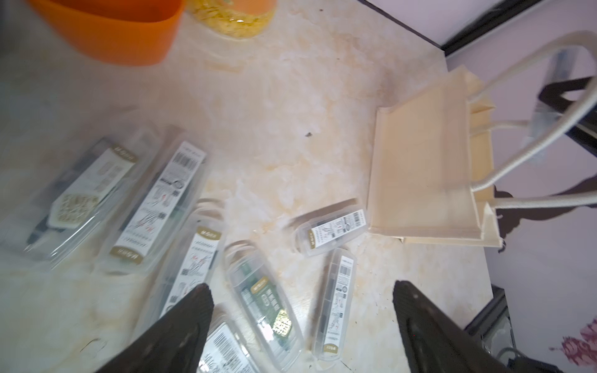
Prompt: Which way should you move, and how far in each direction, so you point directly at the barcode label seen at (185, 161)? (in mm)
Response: left 115 / up 9

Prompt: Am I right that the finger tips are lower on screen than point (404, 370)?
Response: no

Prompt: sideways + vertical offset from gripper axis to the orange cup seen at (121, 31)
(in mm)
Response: left 134 / up 109

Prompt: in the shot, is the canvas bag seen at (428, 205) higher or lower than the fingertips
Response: higher

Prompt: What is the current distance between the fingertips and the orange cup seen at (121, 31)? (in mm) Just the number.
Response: 212

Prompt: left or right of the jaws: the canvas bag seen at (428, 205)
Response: right

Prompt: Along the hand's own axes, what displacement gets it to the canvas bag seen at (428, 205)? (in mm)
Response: right 173 / down 70 / forward 176

